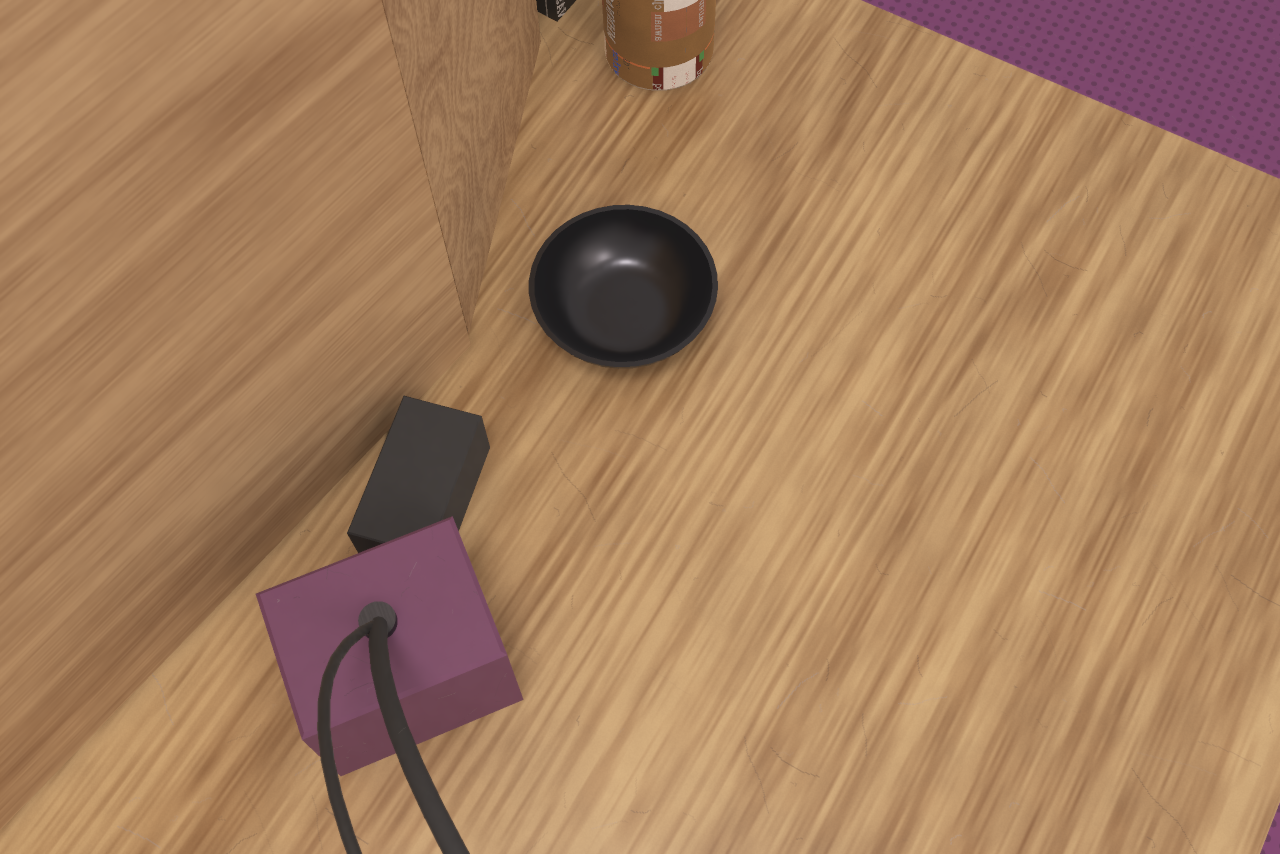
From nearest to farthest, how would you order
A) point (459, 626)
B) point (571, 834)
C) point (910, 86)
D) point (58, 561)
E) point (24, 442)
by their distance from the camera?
point (24, 442) < point (58, 561) < point (459, 626) < point (571, 834) < point (910, 86)

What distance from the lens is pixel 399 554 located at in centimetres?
60.5

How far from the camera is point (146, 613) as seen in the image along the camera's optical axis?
2.048 feet

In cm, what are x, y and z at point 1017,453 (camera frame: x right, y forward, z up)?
(19.7, 71.0, -1.4)

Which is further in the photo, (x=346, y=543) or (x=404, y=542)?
(x=346, y=543)

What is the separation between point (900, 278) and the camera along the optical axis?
757mm

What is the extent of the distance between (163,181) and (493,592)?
288 millimetres

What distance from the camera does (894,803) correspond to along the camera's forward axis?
634 millimetres

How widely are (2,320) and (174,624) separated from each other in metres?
0.249

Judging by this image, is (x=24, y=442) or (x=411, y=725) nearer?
(x=24, y=442)

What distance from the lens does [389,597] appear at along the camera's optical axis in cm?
59.6

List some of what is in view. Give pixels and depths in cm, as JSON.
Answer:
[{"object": "box", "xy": [420, 473], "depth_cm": 66.7}]

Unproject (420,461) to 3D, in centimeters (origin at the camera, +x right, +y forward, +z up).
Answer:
(-10.8, 67.0, -1.7)

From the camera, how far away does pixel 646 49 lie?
2.558ft

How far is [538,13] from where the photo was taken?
33.21 inches

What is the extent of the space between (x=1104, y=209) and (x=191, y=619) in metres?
0.542

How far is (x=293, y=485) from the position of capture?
66.8 centimetres

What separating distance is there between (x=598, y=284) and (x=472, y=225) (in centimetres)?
7.9
